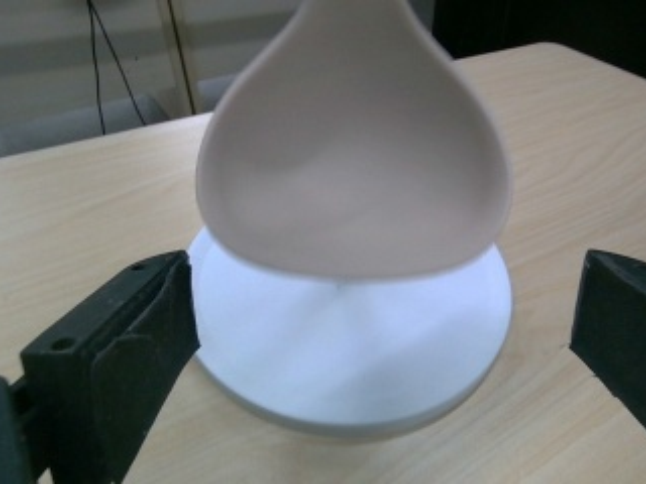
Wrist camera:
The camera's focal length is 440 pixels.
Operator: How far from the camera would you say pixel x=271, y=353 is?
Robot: about 23.6 cm
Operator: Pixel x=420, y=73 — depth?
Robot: about 15.6 cm
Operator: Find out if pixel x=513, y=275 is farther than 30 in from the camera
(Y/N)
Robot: N
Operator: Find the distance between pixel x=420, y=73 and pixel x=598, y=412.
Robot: about 19.5 cm
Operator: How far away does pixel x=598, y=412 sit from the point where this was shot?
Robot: about 22.0 cm
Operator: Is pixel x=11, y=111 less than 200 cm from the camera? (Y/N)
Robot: Y
